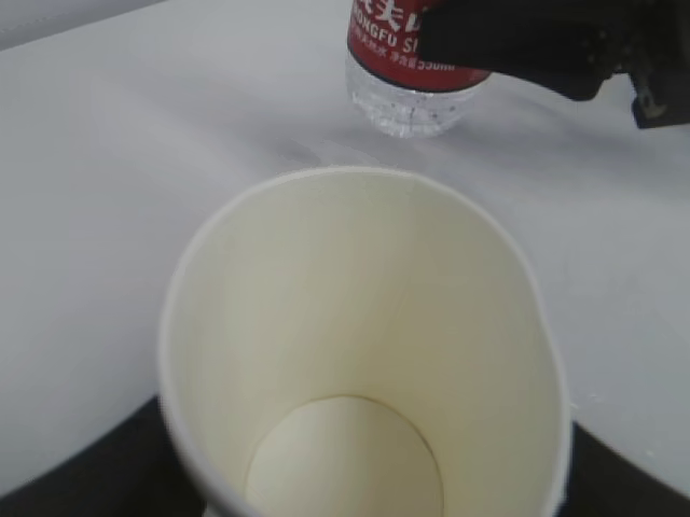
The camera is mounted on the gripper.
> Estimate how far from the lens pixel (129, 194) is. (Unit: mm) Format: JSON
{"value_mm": 254}
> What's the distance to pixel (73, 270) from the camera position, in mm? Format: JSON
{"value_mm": 220}
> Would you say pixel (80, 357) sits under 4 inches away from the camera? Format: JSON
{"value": false}
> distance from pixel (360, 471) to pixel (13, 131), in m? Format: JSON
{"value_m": 0.242}
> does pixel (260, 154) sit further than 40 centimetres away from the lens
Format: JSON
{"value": false}
